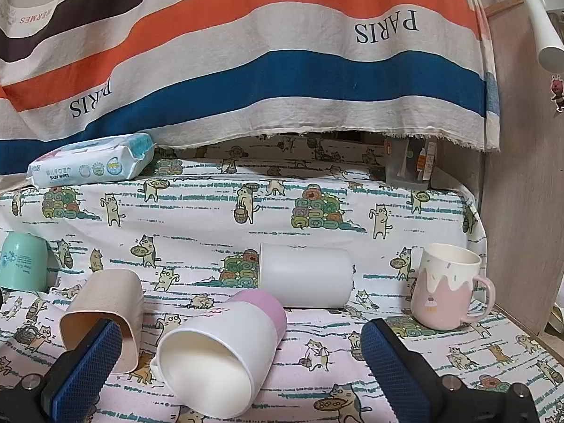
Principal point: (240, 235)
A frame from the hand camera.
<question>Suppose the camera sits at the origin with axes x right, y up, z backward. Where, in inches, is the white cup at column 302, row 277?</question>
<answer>(2.7, -1.8, -12.7)</answer>
